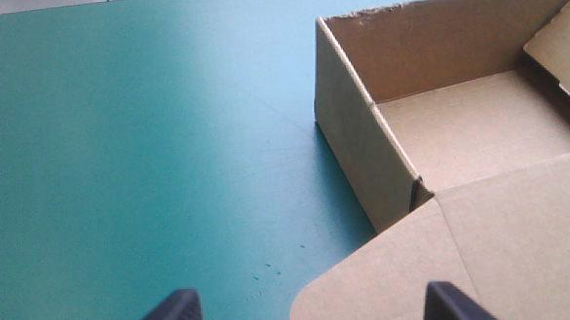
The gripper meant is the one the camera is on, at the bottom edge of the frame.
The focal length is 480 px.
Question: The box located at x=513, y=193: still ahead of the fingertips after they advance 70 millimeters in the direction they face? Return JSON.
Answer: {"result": true}

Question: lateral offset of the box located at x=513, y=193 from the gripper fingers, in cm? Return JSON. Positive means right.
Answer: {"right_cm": 11.0}

